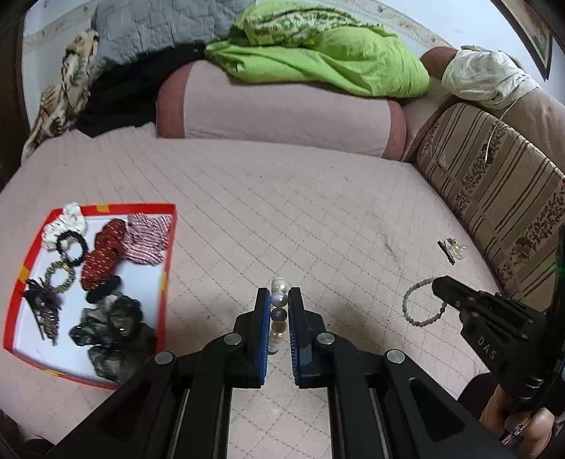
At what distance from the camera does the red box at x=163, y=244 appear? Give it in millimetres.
approx. 272 millimetres
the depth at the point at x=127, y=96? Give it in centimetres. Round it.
approx. 46 centimetres
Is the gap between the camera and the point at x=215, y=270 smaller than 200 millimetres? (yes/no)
no
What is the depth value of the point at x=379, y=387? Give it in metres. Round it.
approx. 0.06 metres
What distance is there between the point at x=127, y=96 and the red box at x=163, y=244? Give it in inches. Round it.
approx. 21 inches
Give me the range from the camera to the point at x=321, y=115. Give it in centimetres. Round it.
approx. 58 centimetres
